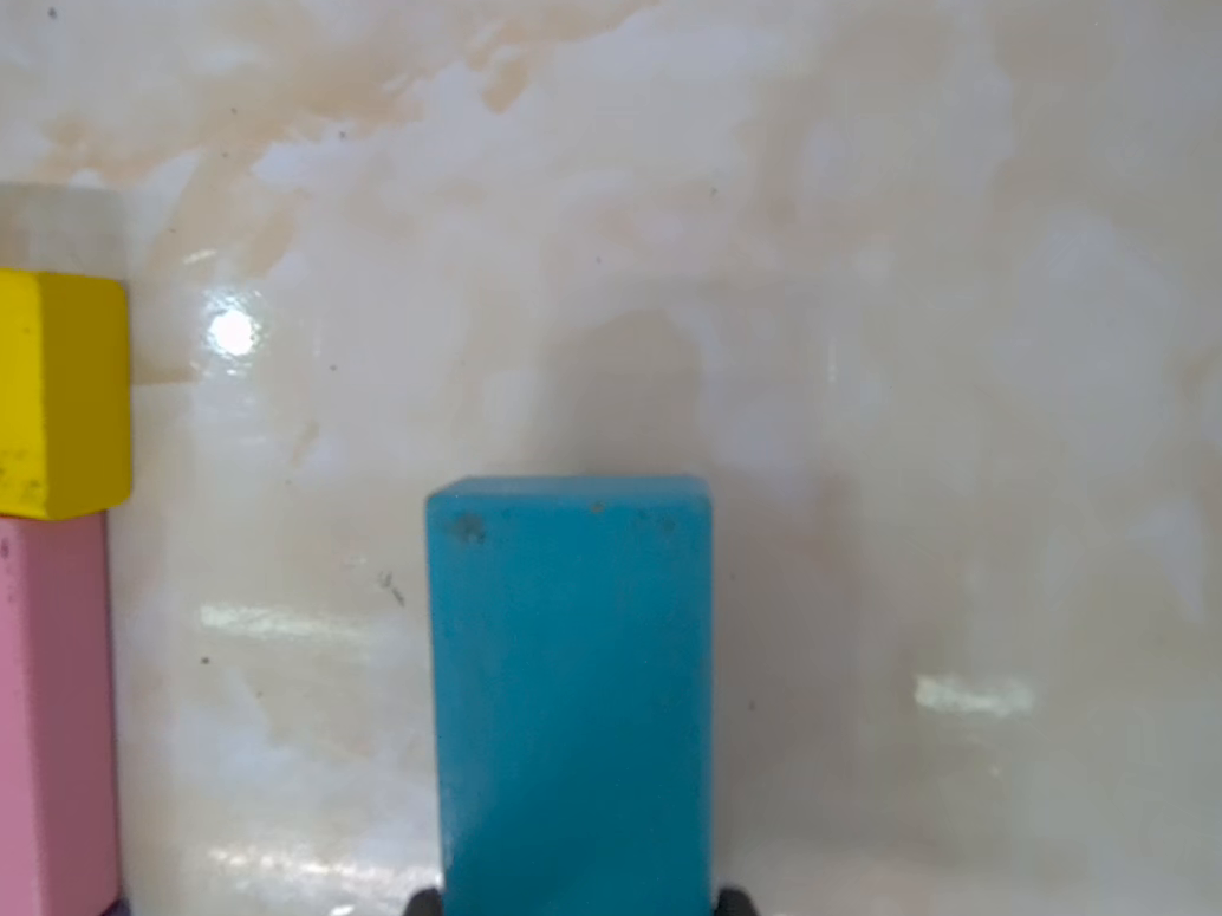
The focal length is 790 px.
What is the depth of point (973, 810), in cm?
10.6
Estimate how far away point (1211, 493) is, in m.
0.098
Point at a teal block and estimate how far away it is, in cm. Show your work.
Location: (566, 563)
Endpoints: (443, 856), (709, 856)
Apparent size = 709 - 443 = 266 px
Real size ≈ 2.8 cm
Distance from the camera = focal length · real size / apparent size = 790 · 2.8 / 266 = 8.3 cm
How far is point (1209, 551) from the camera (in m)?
0.099
